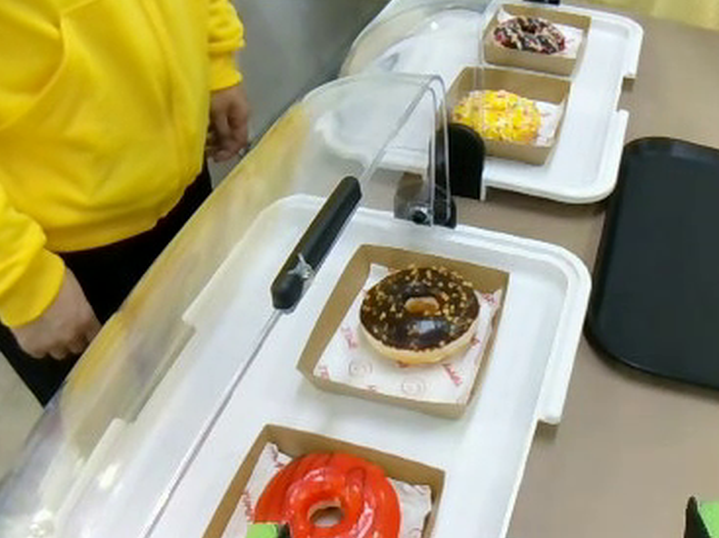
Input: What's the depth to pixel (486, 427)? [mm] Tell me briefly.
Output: Somewhere near 492 mm.
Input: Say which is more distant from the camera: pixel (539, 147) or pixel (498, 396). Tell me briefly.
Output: Pixel (539, 147) is further.
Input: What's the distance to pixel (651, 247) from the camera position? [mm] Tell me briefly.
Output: It's roughly 623 mm from the lens.
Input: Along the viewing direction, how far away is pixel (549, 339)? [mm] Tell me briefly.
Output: Depth: 542 mm.
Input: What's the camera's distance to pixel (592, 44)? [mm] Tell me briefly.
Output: The depth is 907 mm.
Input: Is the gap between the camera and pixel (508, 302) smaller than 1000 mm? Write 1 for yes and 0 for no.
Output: 1
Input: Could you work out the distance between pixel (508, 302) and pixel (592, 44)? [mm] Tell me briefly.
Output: ~514 mm
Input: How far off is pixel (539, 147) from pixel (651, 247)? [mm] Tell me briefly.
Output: roughly 163 mm
